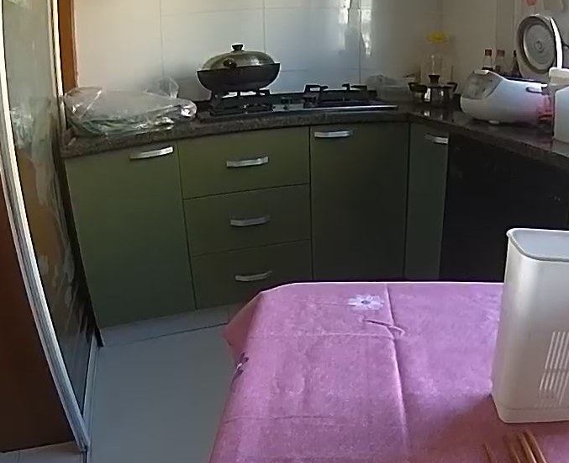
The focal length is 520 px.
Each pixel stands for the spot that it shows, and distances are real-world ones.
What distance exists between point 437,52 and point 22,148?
1.898 m

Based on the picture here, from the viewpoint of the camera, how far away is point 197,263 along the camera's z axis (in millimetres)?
1934

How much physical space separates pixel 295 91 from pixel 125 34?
0.821 m

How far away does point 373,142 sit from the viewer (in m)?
1.945

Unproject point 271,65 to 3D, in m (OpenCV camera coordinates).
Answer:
(-0.063, -0.653, 1.959)

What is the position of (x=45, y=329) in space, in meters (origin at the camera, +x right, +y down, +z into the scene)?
(-0.629, 0.228, 1.236)

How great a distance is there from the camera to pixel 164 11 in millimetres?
2108

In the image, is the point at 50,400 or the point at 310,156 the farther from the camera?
the point at 310,156

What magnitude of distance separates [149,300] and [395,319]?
151.8 cm

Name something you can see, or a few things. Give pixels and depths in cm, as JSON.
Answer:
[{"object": "wok", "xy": [238, 77], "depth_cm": 191.9}]

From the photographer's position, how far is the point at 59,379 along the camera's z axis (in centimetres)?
127.8

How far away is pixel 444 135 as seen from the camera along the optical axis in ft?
5.638

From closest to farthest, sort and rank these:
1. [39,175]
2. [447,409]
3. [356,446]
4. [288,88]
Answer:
[356,446] < [447,409] < [39,175] < [288,88]

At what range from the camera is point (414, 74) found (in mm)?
2455

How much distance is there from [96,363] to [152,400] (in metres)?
0.368

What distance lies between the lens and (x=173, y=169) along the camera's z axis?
179.2cm

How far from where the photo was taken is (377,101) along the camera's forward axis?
2.171 metres

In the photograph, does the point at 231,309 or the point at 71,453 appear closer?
the point at 71,453
